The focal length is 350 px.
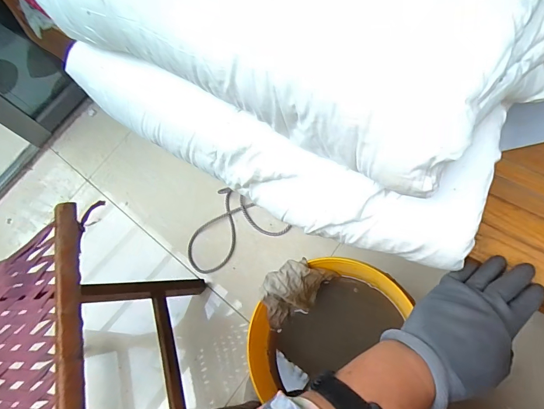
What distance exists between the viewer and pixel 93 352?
0.857m

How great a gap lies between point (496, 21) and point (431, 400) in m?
0.283

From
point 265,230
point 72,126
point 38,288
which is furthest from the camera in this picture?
point 72,126

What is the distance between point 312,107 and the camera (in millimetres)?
290

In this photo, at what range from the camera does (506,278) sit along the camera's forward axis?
360 millimetres

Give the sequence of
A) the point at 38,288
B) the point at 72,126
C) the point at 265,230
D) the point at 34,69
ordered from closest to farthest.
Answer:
1. the point at 38,288
2. the point at 265,230
3. the point at 34,69
4. the point at 72,126

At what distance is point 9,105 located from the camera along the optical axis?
105.7 centimetres

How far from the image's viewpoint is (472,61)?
23.2 centimetres

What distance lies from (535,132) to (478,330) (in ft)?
1.004

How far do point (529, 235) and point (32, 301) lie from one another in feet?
2.049

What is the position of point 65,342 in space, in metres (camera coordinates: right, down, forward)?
(-0.245, 0.163, 0.413)

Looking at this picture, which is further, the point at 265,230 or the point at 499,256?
the point at 265,230

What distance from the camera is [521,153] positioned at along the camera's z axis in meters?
0.467

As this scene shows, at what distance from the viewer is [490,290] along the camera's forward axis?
0.346m

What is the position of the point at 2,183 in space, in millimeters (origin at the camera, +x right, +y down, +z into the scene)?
(-856, -68, 1103)

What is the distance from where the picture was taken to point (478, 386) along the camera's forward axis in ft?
0.943

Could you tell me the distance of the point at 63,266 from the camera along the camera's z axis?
46.1 centimetres

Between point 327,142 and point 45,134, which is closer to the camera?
point 327,142

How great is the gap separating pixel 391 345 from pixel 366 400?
0.053 meters

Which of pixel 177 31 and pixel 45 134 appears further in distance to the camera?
pixel 45 134

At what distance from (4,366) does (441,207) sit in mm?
541

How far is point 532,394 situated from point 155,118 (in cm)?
78.2

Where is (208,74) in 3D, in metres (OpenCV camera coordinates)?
(-0.061, -0.125, 0.336)
